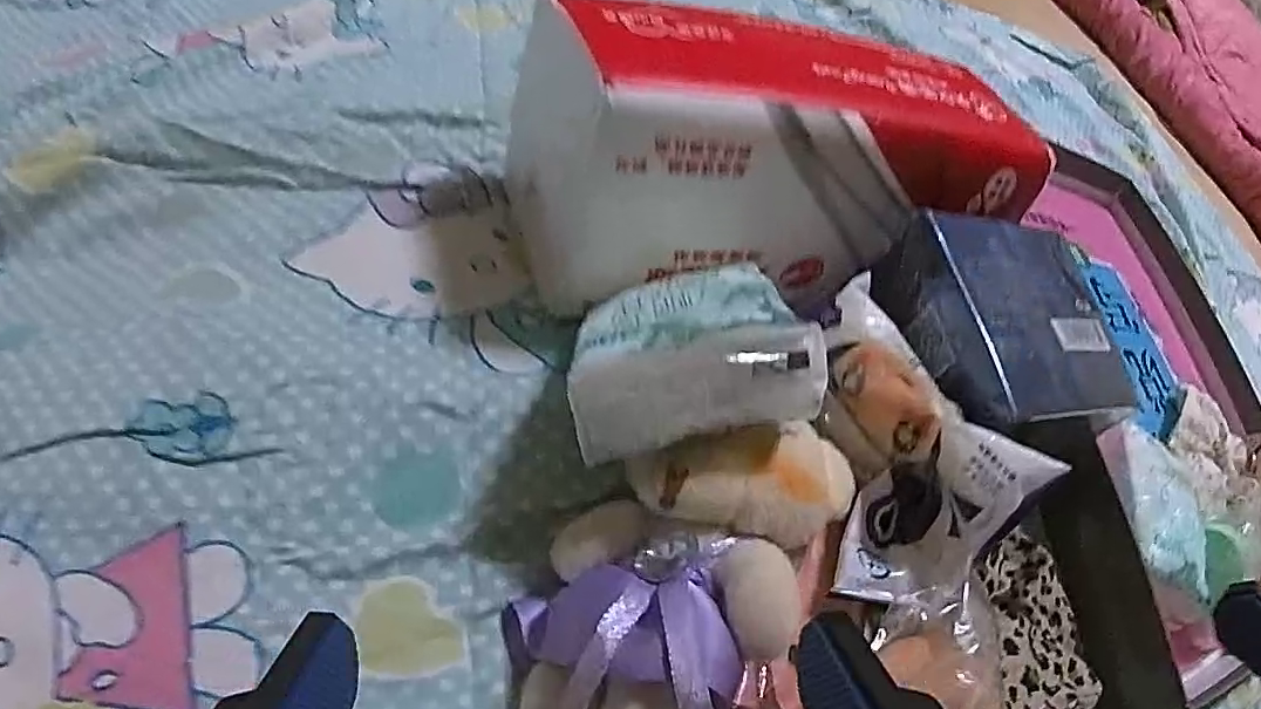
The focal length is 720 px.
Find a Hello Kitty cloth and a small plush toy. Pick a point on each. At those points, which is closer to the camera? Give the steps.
Hello Kitty cloth: at (91, 286), depth ≈ 18.2 cm
Small plush toy: at (677, 583), depth ≈ 15.1 cm
Depths: 15.1 < 18.2
Closer: small plush toy
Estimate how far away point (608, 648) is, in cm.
14.3
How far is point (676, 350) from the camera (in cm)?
14.6
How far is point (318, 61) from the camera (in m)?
0.26
